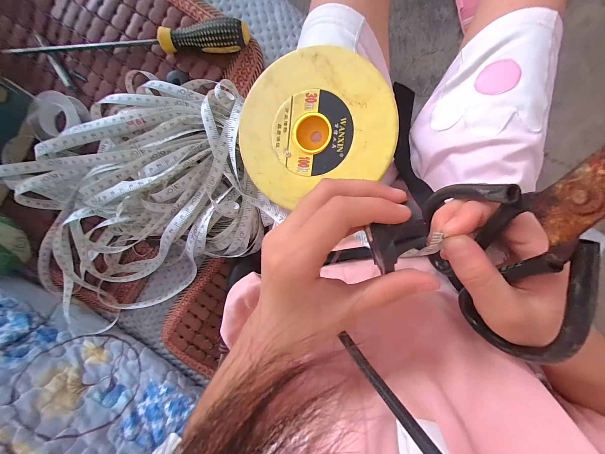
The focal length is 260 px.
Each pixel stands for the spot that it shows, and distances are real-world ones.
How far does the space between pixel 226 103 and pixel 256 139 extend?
63mm

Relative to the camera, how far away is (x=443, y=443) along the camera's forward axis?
0.441 ft

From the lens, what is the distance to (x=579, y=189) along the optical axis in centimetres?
8.5

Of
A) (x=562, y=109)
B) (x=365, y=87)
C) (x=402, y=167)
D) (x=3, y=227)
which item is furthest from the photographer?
(x=562, y=109)

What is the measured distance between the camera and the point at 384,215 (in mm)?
121

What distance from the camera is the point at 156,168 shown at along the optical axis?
0.30 m

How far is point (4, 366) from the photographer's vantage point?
1.136 feet

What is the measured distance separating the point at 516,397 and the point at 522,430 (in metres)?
0.02

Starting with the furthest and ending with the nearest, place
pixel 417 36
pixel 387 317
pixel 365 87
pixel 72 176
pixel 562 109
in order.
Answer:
pixel 562 109, pixel 417 36, pixel 72 176, pixel 365 87, pixel 387 317

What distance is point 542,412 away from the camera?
133 millimetres

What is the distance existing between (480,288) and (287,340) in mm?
99

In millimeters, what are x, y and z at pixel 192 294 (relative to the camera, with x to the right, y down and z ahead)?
(-165, 102, 392)

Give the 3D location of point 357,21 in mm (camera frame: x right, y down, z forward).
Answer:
(53, -198, 252)

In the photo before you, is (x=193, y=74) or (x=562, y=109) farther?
(x=562, y=109)

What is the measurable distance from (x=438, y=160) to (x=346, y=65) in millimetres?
134

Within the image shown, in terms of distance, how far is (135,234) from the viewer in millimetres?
322

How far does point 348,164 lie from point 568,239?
16.8 centimetres

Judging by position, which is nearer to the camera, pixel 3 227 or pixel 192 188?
pixel 192 188

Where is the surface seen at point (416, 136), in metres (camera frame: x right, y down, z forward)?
(0.132, -0.105, 0.303)

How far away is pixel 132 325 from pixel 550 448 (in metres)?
0.48

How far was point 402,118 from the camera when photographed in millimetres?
339

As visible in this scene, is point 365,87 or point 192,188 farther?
point 192,188

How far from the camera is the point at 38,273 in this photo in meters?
0.39
